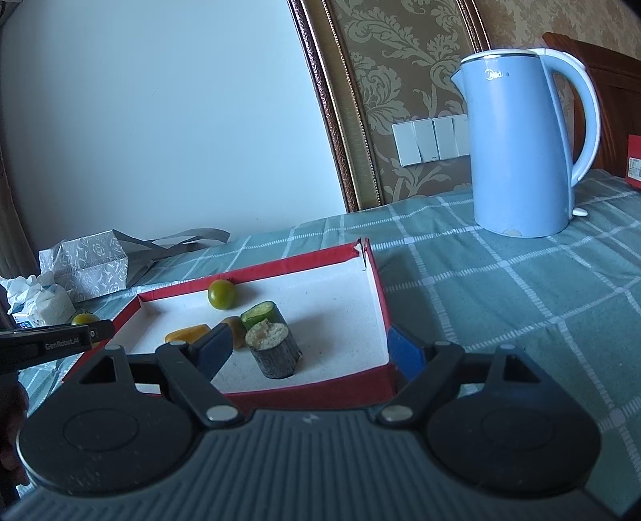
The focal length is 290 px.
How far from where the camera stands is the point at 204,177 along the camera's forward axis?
70.0cm

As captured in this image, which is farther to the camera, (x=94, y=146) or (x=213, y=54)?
(x=94, y=146)

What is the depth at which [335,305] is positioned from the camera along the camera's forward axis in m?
0.285

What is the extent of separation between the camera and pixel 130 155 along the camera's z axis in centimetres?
69.2

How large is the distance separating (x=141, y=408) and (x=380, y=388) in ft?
0.462

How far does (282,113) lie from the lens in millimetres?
620

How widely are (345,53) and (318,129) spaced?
0.616 feet

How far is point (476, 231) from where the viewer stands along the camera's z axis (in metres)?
0.347

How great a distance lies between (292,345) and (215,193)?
1.923 ft

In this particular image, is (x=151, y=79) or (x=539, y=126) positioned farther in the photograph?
(x=151, y=79)

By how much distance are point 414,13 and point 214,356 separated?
68.5 centimetres

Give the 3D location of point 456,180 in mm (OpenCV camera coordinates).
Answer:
(316, -159, 574)

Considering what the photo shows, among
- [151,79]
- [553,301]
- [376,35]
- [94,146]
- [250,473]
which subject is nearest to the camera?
[250,473]

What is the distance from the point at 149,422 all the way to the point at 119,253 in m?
0.537

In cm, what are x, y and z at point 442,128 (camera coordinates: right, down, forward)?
(27.2, -25.9, 52.9)

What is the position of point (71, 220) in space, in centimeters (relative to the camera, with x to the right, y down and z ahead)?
(-82.4, -11.9, 79.0)

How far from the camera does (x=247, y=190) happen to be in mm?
703

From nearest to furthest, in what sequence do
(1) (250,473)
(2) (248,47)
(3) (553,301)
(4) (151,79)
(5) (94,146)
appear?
1. (1) (250,473)
2. (3) (553,301)
3. (2) (248,47)
4. (4) (151,79)
5. (5) (94,146)

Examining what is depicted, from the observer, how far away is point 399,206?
510 mm

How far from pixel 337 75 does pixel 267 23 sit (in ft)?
0.764

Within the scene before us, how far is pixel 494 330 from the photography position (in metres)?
0.193

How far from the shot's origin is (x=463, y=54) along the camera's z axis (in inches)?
18.32

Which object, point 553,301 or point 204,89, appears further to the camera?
point 204,89
